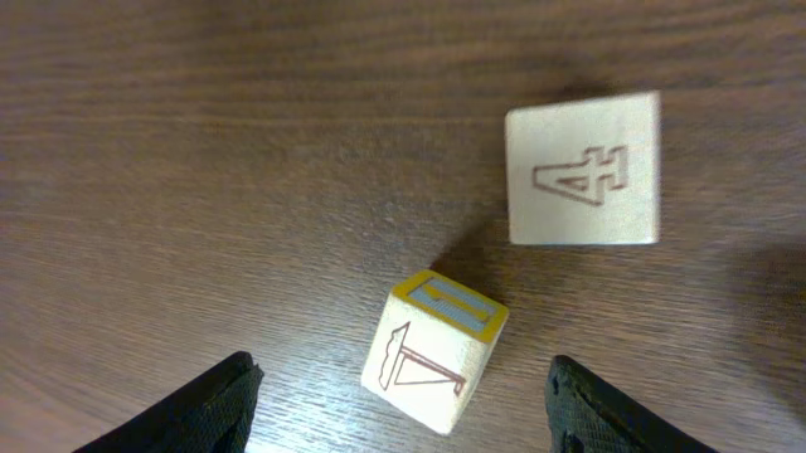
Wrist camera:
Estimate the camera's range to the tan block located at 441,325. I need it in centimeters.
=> 10.5
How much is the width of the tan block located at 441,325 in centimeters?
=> 3.0
